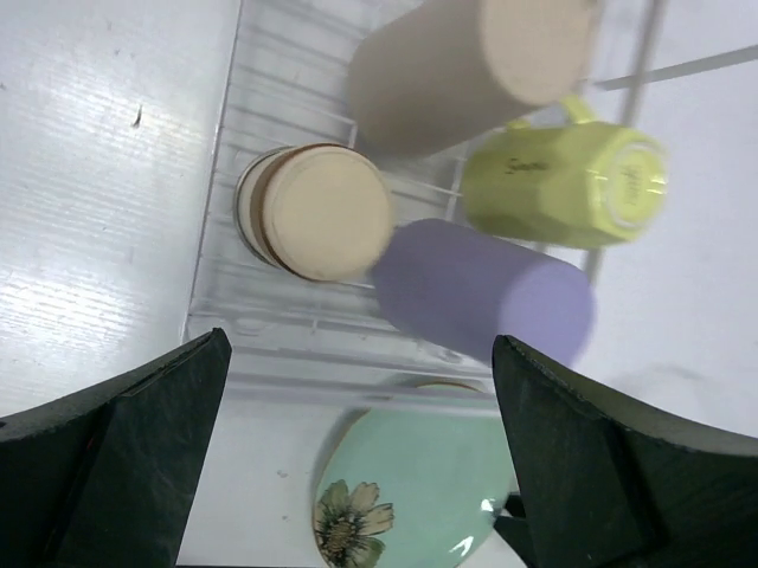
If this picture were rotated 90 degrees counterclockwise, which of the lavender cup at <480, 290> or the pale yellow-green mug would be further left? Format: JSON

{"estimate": "the pale yellow-green mug"}

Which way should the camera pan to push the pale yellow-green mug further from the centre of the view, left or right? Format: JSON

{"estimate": "left"}

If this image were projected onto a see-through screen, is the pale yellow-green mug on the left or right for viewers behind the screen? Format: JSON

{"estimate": "left"}

